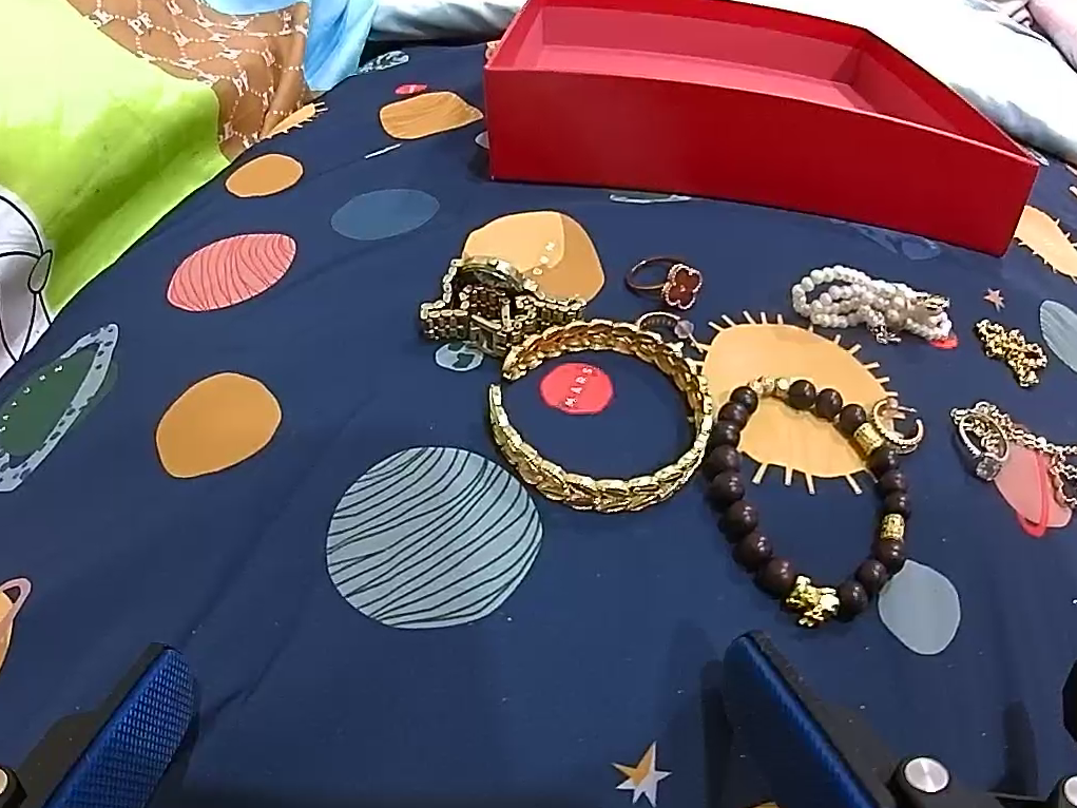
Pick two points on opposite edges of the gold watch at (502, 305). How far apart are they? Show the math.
Real size ~ 2.7 cm
Endpoints: (488, 355), (514, 266)
Size in pixels = sqrt((514 - 488)**2 + (355 - 266)**2) = 93 px
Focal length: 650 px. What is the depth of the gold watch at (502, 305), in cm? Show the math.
Distance = focal length * real size / size in pixels = 650 * 2.7 / 93 = 18.9 cm
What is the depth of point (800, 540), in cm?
13.5
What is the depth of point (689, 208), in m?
0.224
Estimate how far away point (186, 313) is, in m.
0.207
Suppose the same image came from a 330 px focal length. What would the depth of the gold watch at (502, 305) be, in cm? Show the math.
Distance = focal length * real size / size in pixels = 330 * 2.7 / 93 = 9.6 cm
